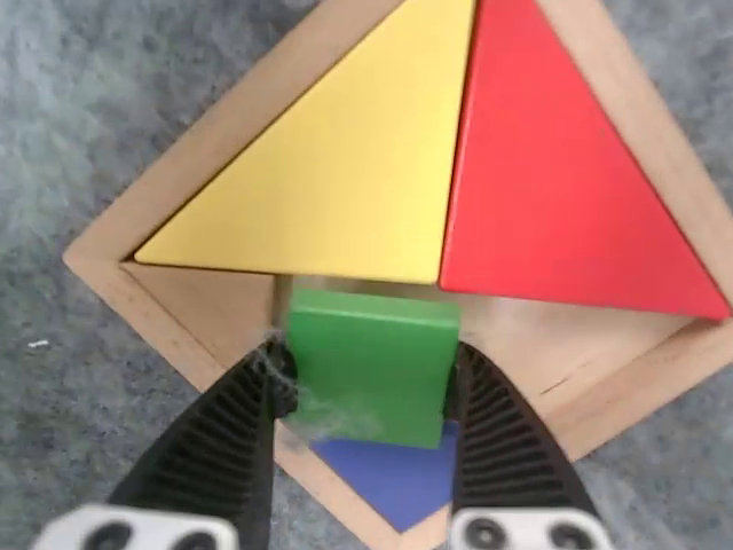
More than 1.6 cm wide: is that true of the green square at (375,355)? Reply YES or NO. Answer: YES
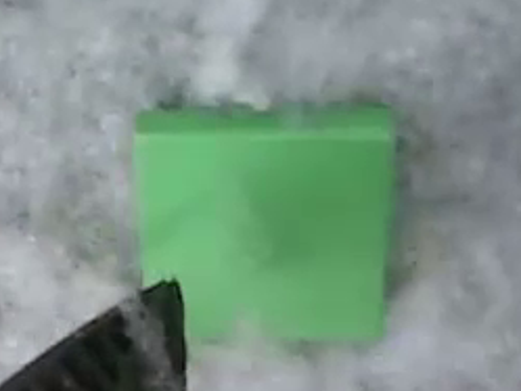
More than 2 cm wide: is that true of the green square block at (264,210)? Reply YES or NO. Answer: YES
